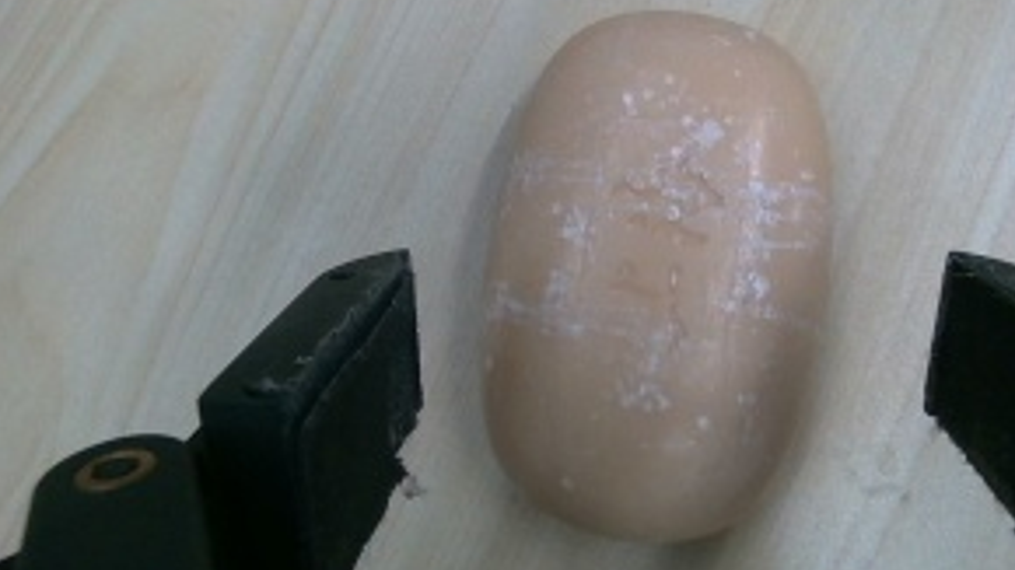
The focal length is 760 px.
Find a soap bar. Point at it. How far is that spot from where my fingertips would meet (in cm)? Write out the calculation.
Where the fingertips would meet: at (674, 302), depth: about 11.4 cm
Soap bar: at (659, 267), depth: about 12.1 cm
Forward = object depth - fingertip depth = 12.1 - 11.4 = 0.7 cm
Right of the fingertips: about -0.2 cm
Down from the fingertips: about -0.5 cm
Straight-line distance = sqrt(forward^2 + right^2 + down^2) = sqrt(0.7^2 + (-0.2)^2 + (-0.5)^2) = 0.9 cm
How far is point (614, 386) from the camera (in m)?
0.12
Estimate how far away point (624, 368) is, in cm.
11.8
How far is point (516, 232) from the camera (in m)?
0.12
